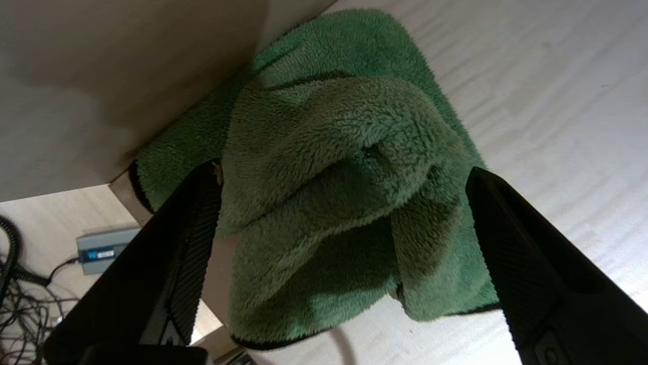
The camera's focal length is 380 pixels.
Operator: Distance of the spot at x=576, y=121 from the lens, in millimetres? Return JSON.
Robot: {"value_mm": 207}
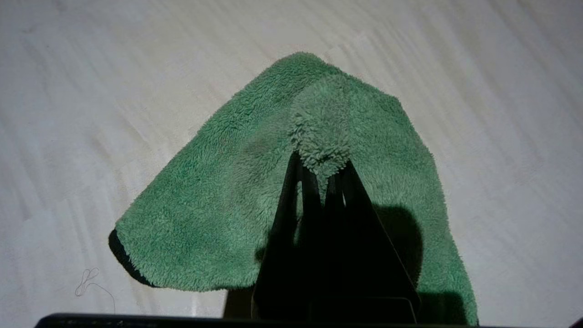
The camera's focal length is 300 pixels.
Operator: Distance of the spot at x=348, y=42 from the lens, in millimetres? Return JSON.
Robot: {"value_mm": 198}
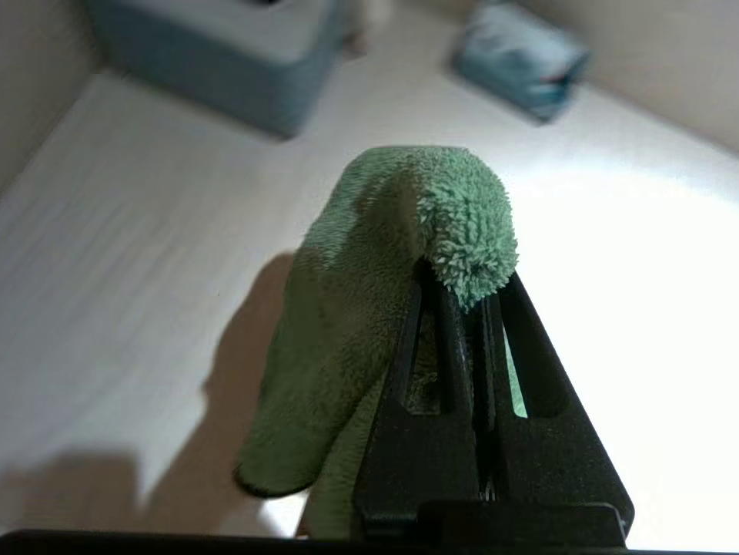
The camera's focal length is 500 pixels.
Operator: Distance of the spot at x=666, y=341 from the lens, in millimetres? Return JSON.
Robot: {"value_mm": 422}
